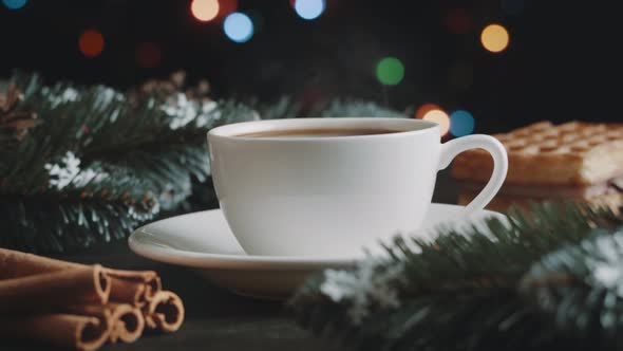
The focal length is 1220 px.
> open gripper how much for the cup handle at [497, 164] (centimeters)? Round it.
Roughly 3cm
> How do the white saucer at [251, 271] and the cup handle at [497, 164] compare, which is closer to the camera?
The white saucer
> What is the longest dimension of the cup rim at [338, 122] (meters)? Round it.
Roughly 0.10m
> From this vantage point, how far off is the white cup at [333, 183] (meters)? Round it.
Roughly 0.48m
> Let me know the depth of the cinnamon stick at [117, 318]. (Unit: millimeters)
Roughly 420mm
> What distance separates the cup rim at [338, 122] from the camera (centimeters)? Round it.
Roughly 56cm
